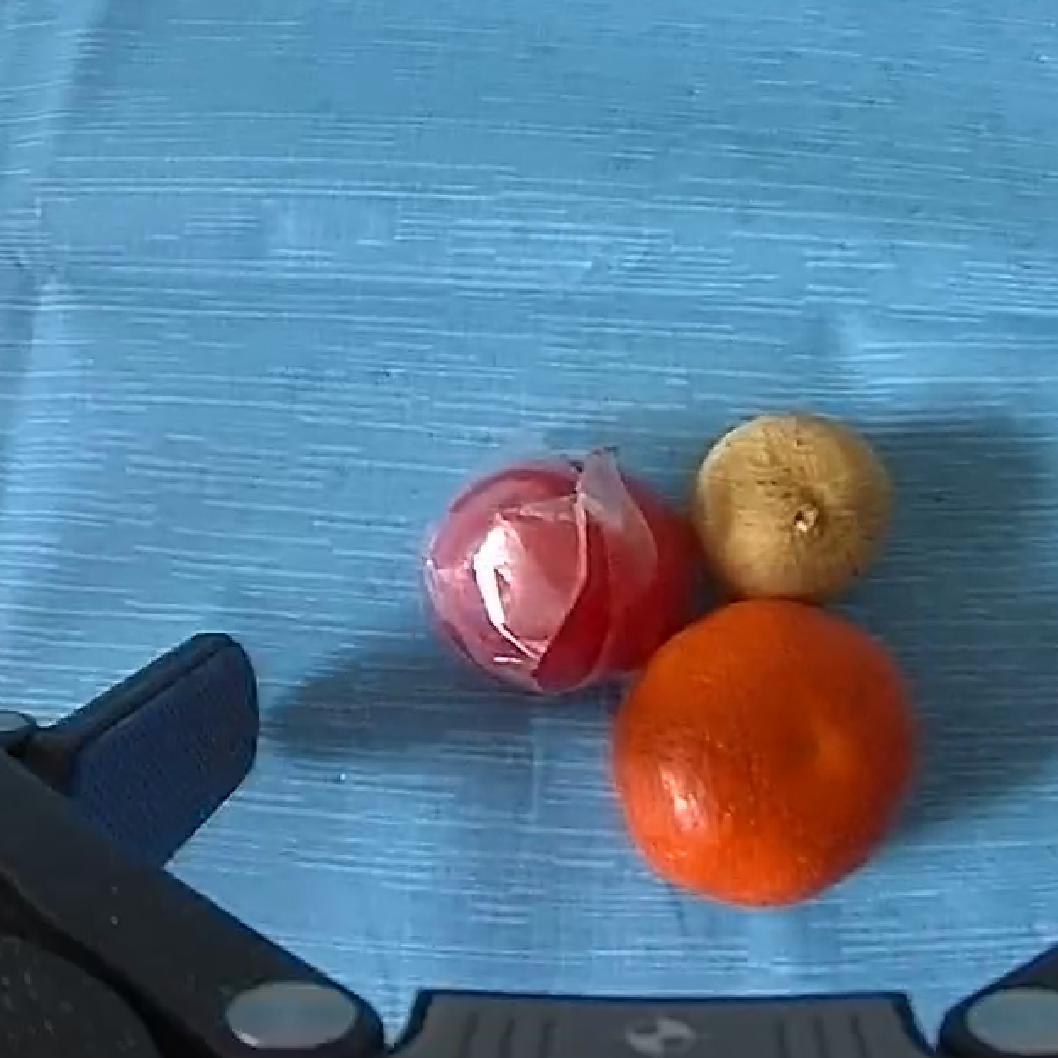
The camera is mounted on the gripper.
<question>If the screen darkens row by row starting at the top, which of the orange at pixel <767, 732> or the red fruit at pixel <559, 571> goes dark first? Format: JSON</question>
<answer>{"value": "the red fruit"}</answer>
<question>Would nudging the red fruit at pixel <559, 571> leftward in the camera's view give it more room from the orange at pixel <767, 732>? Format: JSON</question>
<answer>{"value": "yes"}</answer>
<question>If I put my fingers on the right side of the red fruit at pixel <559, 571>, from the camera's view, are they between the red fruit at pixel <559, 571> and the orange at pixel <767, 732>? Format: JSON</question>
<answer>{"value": "yes"}</answer>
